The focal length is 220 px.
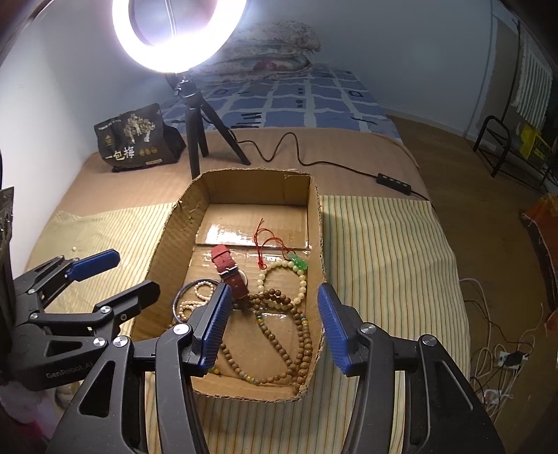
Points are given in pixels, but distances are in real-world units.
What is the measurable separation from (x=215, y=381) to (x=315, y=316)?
11.8 cm

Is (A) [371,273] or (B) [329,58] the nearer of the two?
(A) [371,273]

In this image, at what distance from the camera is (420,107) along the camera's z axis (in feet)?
3.828

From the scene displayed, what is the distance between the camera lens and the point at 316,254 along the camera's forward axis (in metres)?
0.217

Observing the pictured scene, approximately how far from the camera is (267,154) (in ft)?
1.368

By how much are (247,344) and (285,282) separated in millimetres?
85

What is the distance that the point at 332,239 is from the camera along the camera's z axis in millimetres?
280

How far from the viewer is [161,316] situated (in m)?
0.205

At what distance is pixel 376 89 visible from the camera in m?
1.181

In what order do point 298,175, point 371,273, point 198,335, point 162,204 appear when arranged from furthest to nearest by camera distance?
1. point 162,204
2. point 298,175
3. point 371,273
4. point 198,335

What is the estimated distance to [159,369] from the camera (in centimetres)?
5.2

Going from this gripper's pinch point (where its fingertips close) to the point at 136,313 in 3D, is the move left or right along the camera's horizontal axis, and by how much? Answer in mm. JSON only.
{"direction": "left", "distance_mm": 92}

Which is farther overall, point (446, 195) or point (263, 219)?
point (446, 195)

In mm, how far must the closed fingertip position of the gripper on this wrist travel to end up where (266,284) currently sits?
121

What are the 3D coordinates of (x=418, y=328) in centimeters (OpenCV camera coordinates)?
(17.4, 11.7, 19.8)

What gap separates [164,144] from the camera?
1.257 feet

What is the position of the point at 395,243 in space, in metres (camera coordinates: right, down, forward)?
(0.168, 0.016, 0.266)

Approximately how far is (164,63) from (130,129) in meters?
0.216

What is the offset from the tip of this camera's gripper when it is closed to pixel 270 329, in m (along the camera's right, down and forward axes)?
(-0.005, 0.067, 0.083)

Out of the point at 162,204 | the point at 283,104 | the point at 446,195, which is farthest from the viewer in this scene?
the point at 446,195

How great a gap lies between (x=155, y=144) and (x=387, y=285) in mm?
493

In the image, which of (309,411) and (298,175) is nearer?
(309,411)

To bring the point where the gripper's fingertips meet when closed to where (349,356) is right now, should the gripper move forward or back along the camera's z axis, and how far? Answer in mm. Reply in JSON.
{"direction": "back", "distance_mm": 62}

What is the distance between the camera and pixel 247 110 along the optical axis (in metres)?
0.613

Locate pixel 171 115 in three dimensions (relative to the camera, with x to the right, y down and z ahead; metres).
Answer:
(-0.405, -0.460, 0.683)

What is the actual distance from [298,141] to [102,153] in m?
0.504

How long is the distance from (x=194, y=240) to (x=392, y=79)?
5.448 feet
